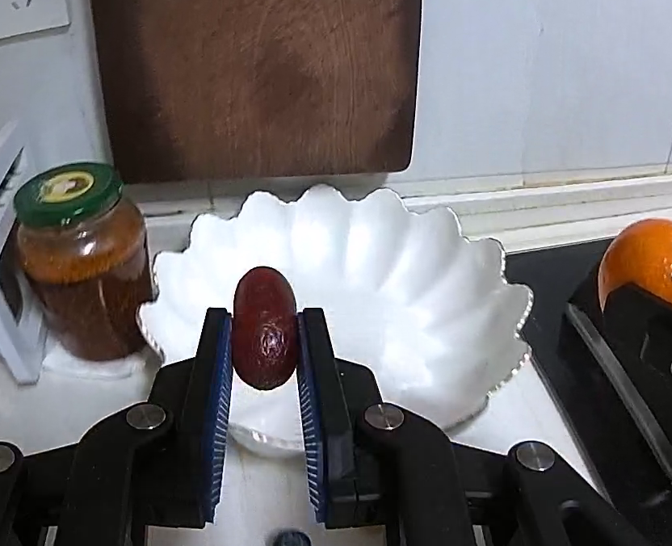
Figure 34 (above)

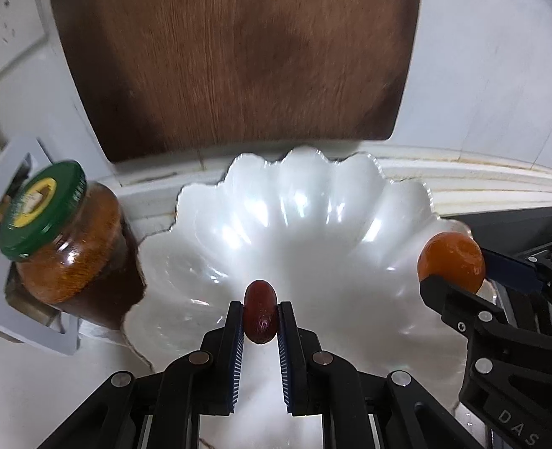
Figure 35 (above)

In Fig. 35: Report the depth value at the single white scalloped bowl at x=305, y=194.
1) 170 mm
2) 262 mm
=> 2)
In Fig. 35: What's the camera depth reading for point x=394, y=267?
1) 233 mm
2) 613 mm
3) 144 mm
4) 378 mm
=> 1)
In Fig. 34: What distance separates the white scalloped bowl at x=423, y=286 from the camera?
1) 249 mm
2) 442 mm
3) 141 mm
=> 2)
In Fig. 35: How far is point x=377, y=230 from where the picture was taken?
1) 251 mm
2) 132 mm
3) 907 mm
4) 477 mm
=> 1)
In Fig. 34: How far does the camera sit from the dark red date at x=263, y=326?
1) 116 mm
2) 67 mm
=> 1)
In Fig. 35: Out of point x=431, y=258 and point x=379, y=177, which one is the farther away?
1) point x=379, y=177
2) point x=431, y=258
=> 1)
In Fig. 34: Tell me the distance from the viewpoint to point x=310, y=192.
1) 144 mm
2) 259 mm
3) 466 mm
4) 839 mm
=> 3)
